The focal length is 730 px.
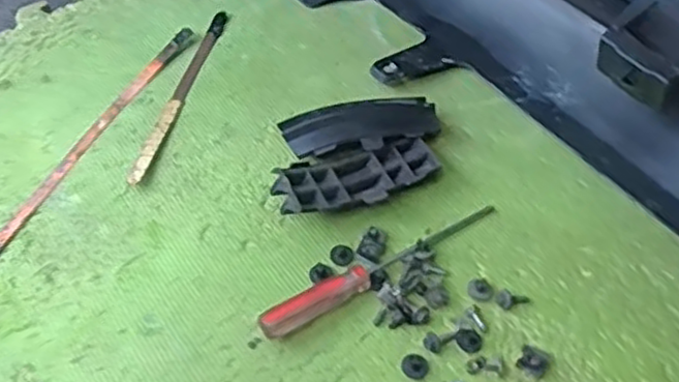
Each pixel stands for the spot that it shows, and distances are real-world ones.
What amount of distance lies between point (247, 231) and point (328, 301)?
0.352ft

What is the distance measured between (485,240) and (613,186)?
13.7 cm

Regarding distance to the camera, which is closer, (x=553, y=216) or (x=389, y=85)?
(x=553, y=216)

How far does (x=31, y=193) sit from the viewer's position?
66.2 centimetres

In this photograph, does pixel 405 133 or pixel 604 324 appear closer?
pixel 604 324

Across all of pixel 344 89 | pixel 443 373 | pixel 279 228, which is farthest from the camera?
pixel 344 89

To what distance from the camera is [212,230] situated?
63.8 centimetres

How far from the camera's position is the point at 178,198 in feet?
2.144

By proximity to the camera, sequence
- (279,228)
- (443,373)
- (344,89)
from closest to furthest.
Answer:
(443,373) → (279,228) → (344,89)

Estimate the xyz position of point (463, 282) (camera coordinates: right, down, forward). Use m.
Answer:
(0.102, 0.074, 0.597)

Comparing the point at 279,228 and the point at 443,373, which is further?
the point at 279,228

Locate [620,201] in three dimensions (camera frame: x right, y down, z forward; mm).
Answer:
(253, 9, 653)

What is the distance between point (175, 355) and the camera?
0.579m

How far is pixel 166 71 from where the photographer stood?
0.723 meters

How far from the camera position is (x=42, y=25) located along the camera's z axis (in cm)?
77.5

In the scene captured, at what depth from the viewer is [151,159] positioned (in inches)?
26.26

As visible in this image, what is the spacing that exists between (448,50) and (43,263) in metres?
0.442

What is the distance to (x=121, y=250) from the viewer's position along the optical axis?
63.0cm

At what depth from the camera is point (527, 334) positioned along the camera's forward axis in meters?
0.573

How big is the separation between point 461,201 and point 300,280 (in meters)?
0.163

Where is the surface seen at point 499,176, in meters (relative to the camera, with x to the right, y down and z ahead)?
(0.150, -0.014, 0.680)

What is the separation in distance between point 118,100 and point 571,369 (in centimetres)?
47.4

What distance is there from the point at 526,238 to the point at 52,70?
0.489 metres
